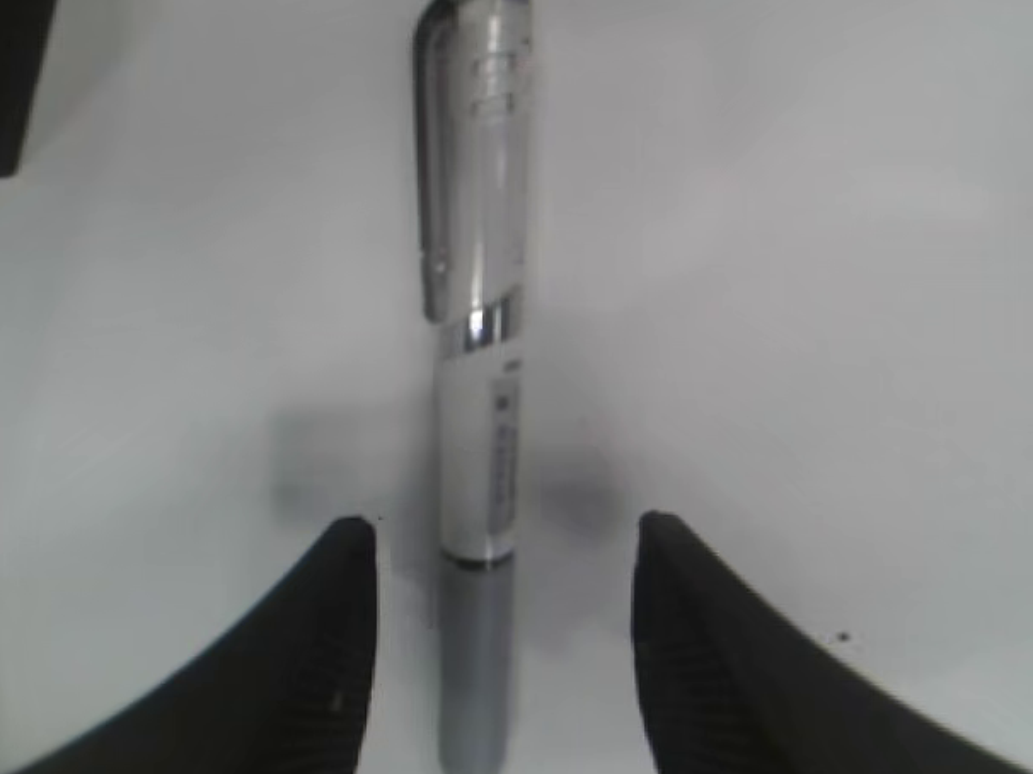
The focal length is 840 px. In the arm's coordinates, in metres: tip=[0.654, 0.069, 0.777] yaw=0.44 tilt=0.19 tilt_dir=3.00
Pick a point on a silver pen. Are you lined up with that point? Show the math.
Silver pen: at (473, 401)
Where the gripper would land: (511, 552)
Offset right in the image ≈ -0.006 m
Offset up in the image ≈ 0.025 m
Image right, in the arm's axes = (cos(yaw), sin(yaw)) = (cos(0.44), sin(0.44)) = (0.905, 0.426)
Image up, in the arm's axes = (-sin(yaw), cos(yaw)) = (-0.426, 0.905)
Move = offset right * image right + offset up * image up = -0.006 * (0.905, 0.426) + 0.025 * (-0.426, 0.905) = (-0.016, 0.020) m
New position = tip + move = (0.654, 0.069) + (-0.016, 0.020) = (0.638, 0.089) m
Distance to move = sqrt((-0.016)^2 + 0.020^2) = 0.026 m
Lined up (within 0.02 m)? 0.026 >= 0.02, so no
